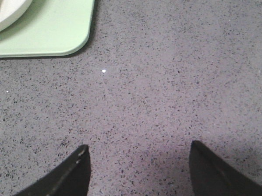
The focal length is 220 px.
Work out how the tool tip must move in its own frame to touch the tray at (53, 30).
A) left: 127 mm, up: 54 mm, forward: 227 mm
B) right: 127 mm, down: 54 mm, forward: 227 mm
C) left: 127 mm, down: 54 mm, forward: 227 mm
D) right: 127 mm, up: 54 mm, forward: 227 mm

A

